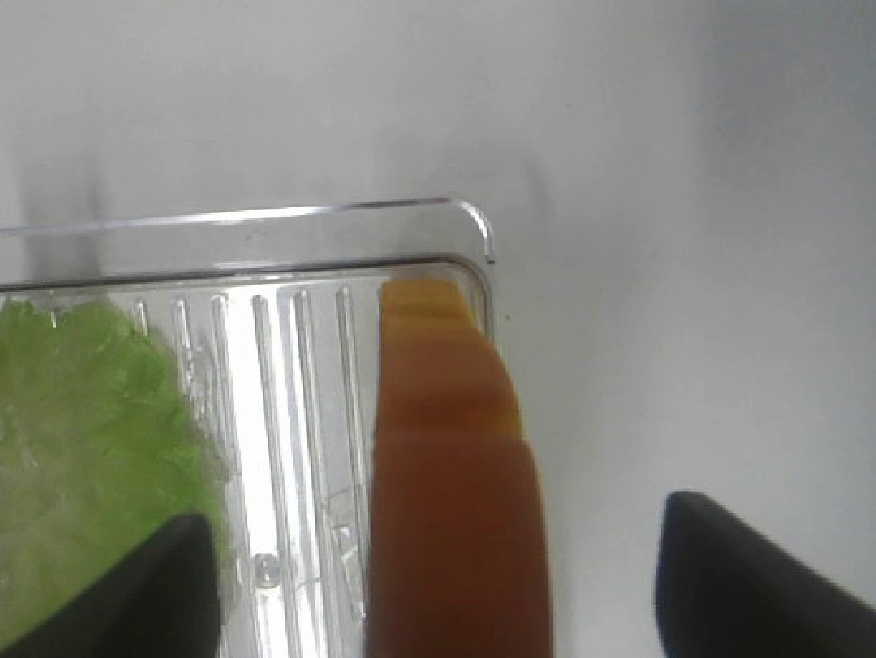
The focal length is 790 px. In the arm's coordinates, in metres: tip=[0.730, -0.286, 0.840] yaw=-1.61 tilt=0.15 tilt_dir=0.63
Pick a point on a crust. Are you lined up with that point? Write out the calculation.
Crust: at (448, 558)
Where the gripper would land: (448, 381)
Gap right in the picture ≈ 0.004 m
Gap up in the picture ≈ 0.019 m (as if seen from straight overhead; perspective puts the point's pixel below the landing spot)
Picture right, in the arm's axes = (cos(yaw), sin(yaw)) = (cos(-1.61), sin(-1.61)) = (-0.039, -0.999)
Picture up, in the arm's axes = (-sin(yaw), cos(yaw)) = (0.999, -0.039)
Move = gap right × picture right + gap up × picture up = 0.004 × (-0.039, -0.999) + 0.019 × (0.999, -0.039) = (0.019, -0.005) m
Goal = tip + move = (0.730, -0.286) + (0.019, -0.005) = (0.749, -0.291) m
Length of the move = √(0.019² + (-0.005)²) = 0.01965 m
Lined up (within 0.02 m)? 0.01965 < 0.02, so yes
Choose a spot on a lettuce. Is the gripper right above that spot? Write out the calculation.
Lettuce: at (42, 478)
Where the gripper would land: (448, 381)
Gap right in the picture ≈ -0.097 m
Gap up in the picture ≈ -0.019 m
Picture right, in the arm's axes = (cos(yaw), sin(yaw)) = (cos(-1.61), sin(-1.61)) = (-0.039, -0.999)
Picture up, in the arm's axes = (-sin(yaw), cos(yaw)) = (0.999, -0.039)
Move = gap right × picture right + gap up × picture up = -0.097 × (-0.039, -0.999) + (-0.019) × (0.999, -0.039) = (-0.015, 0.098) m
Goal = tip + move = (0.730, -0.286) + (-0.015, 0.098) = (0.715, -0.188) m
Length of the move = √((-0.015)² + 0.098²) = 0.099 m
Lined up (within 0.02 m)? 0.099 ≥ 0.02, so no
